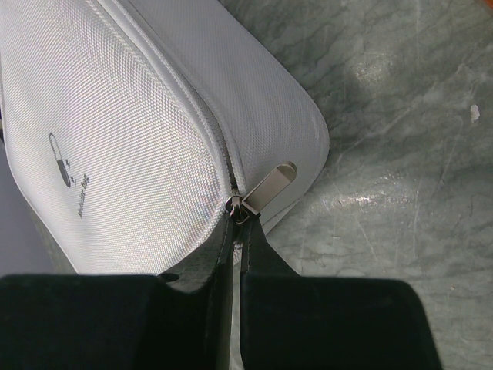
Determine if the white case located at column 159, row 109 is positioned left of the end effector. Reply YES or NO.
YES.
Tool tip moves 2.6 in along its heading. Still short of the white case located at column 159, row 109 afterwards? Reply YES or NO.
NO.
